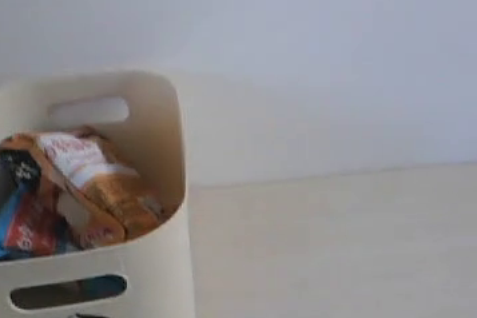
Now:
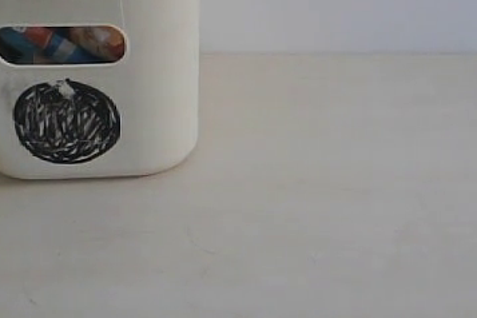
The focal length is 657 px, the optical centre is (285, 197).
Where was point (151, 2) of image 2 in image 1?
[147, 250]
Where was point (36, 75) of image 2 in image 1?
[49, 315]
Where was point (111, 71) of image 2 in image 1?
[115, 304]
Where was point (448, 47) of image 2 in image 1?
[419, 163]
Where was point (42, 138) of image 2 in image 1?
out of view
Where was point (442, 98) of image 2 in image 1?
[417, 229]
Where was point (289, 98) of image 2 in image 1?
[276, 244]
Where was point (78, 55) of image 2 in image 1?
hidden
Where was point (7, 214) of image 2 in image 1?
out of view
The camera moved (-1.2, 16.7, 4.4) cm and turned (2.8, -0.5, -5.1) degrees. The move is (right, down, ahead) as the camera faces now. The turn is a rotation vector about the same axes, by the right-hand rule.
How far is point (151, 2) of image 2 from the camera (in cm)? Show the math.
Same point in image 1: (147, 250)
Lens distortion: small
Without the rotation = (147, 250) rotated by (-2.8, 0.5, 5.1) degrees = (147, 270)
Disparity in y = 270 - 2 = 268 px
Pixels from centre = 270 - 197 = 73 px
Depth = (focal length · move down - pixels from centre · move ahead) / disparity = (657 · 16.7 - 73 · 4.4) / 268 = (10971.9 - 321.2) / 268 = 10650.7 / 268 = 39.7 cm
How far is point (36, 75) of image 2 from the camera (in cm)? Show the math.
Same point in image 1: (49, 315)
Lens distortion: small
Without the rotation = (49, 315) rotated by (-2.8, 0.5, 5.1) degrees = (42, 327)
Disparity in y = 327 - 75 = 252 px
Pixels from centre = 327 - 197 = 130 px
Depth = (focal length · move down - pixels from centre · move ahead) / disparity = (657 · 16.7 - 130 · 4.4) / 252 = (10971.9 - 572) / 252 = 10399.9 / 252 = 41.3 cm
